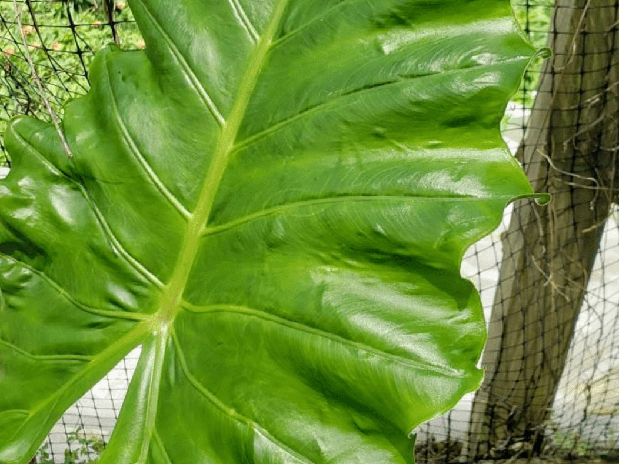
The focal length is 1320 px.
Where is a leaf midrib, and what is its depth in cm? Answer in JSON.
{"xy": [240, 108], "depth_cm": 115.1}
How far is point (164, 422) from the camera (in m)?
1.125
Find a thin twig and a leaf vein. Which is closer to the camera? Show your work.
Thin twig: at (19, 25), depth: about 142.3 cm
Leaf vein: at (323, 334), depth: about 104.6 cm
Compare the depths: 104.6 < 142.3
Closer: leaf vein
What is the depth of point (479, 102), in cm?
100.8
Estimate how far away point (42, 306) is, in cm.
121.0
